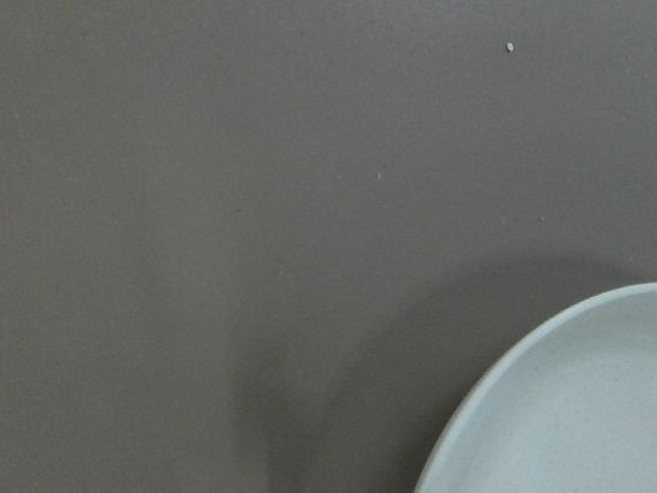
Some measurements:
is the point at x=652, y=428 behind the point at x=208, y=308 depth-wise
Reply YES or NO.
Answer: YES
How far is the point at x=652, y=428 away from the point at x=511, y=411? Tell me briefly.
Answer: The point at x=511, y=411 lies at a distance from the point at x=652, y=428 of about 6.0 centimeters.
Tell me whether the point at x=646, y=416 is closer to the camera than the point at x=131, y=346. Reply YES or NO.
Answer: NO
